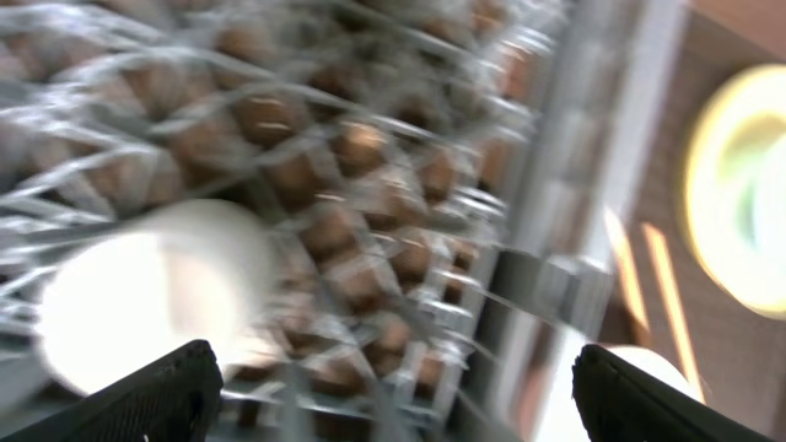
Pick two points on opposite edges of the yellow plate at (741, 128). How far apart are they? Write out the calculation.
Real size ≈ 17.5 cm
Edge pixels: (733, 77), (733, 296)
Apparent size = 296 − 77 = 219 px
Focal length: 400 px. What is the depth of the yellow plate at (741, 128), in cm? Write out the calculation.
Distance = focal length × real size / apparent size = 400 × 17.5 / 219 = 32.0 cm
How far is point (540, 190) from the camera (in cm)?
22.2
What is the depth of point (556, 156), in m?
0.217
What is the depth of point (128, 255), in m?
0.122
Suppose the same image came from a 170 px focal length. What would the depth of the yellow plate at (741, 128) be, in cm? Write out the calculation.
Distance = focal length × real size / apparent size = 170 × 17.5 / 219 = 13.6 cm
